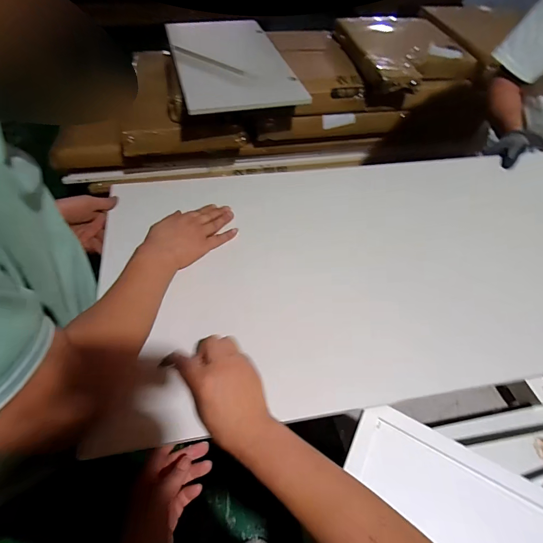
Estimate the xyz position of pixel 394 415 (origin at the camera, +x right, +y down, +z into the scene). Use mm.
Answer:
(163, 191, 449)

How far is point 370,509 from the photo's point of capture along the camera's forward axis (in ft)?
0.993

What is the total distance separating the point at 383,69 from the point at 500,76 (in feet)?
1.475

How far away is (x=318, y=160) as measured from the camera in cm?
138.0

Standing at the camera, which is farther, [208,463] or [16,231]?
[208,463]

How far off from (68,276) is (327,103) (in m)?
1.043

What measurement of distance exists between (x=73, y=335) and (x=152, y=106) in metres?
1.439

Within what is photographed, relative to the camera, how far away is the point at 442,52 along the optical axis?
45.92 inches

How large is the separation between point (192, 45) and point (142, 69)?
28.1cm

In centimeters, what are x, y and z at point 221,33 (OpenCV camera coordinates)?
(-18.9, -90.2, 128.1)

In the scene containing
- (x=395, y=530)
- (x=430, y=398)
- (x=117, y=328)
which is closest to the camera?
(x=395, y=530)

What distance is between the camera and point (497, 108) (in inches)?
30.97

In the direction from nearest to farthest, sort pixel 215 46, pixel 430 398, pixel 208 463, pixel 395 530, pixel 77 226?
1. pixel 395 530
2. pixel 208 463
3. pixel 77 226
4. pixel 430 398
5. pixel 215 46

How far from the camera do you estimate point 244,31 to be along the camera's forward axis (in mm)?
1292

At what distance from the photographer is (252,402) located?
362 millimetres

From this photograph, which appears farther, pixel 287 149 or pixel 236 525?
pixel 287 149

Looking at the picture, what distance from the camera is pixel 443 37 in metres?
1.241

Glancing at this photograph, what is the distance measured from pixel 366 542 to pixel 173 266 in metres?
0.372

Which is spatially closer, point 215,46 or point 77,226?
point 77,226

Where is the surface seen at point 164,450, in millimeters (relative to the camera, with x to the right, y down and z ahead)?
(-123, 207, 390)

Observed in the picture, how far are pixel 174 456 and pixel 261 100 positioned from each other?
1017 millimetres

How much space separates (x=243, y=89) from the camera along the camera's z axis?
107.1 centimetres

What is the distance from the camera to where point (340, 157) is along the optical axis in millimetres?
1378
